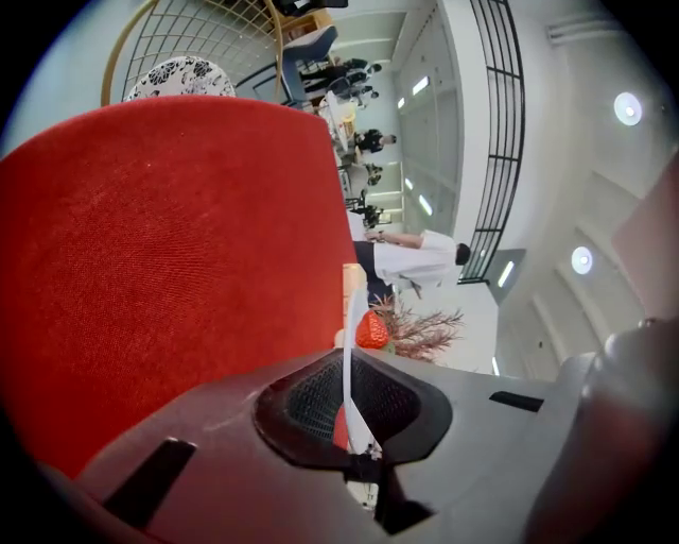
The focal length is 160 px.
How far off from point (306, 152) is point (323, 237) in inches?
6.14

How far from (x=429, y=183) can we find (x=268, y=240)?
4.958 metres

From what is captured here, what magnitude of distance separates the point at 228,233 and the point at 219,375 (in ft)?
0.337

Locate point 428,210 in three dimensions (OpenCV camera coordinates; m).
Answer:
(2.416, -1.707, 4.135)

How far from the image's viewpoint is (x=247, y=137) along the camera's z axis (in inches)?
4.39

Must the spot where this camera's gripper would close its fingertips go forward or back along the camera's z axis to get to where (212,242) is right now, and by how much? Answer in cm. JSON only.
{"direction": "back", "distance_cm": 1.9}

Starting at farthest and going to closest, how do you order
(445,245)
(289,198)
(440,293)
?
(440,293) > (445,245) > (289,198)

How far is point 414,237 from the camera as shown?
3.735ft

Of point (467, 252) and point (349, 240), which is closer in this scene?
point (349, 240)

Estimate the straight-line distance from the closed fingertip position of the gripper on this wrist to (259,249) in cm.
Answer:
11.6

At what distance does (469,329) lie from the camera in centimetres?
284.1

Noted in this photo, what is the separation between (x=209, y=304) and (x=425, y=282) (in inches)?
54.55

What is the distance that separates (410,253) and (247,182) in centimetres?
115.9

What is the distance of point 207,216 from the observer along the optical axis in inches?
3.36

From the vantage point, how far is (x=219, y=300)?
94mm

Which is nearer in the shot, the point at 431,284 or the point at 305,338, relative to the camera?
the point at 305,338

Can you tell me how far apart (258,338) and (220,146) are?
16.1 cm

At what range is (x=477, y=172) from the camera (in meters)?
1.989

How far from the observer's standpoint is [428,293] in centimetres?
369.2

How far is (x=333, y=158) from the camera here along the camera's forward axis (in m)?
0.398

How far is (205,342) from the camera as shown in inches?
3.12

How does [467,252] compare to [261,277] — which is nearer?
[261,277]

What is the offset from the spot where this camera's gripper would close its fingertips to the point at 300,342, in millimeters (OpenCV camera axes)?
(-63, 40, 86)

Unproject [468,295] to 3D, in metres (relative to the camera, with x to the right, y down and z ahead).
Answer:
(3.132, 0.634, 3.421)

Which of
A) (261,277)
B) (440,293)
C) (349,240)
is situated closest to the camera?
(261,277)

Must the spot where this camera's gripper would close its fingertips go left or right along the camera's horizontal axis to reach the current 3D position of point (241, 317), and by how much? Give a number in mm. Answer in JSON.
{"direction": "left", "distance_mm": 89}

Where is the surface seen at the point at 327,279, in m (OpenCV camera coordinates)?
(-0.031, 0.018, 0.313)
